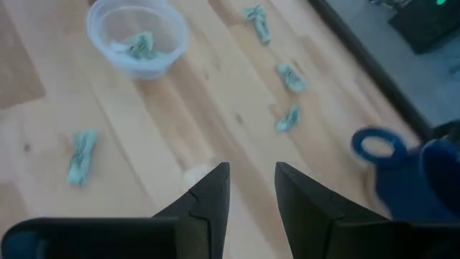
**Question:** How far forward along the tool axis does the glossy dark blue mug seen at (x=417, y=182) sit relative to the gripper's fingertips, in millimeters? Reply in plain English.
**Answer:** Along where the gripper points, the separation between its tips and the glossy dark blue mug seen at (x=417, y=182) is 140 mm.

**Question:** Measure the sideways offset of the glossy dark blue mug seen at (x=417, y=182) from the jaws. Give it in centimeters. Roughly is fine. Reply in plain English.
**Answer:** Compared with the fingertips, the glossy dark blue mug seen at (x=417, y=182) sits off to the side by 21 cm to the right.

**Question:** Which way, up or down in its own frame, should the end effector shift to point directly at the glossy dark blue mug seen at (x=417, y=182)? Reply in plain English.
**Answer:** In the gripper's own frame, the vertical direction toward the glossy dark blue mug seen at (x=417, y=182) is down.

